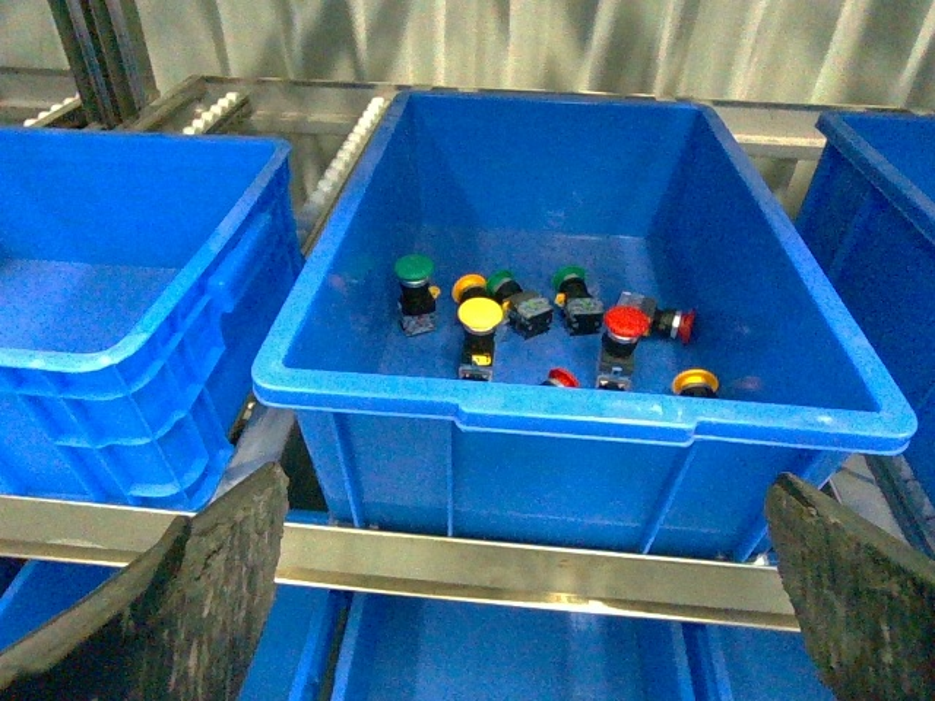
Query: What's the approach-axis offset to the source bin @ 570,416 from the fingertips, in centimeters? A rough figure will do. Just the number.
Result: 17
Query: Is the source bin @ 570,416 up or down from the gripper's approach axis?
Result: down
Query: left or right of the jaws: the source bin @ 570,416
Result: right
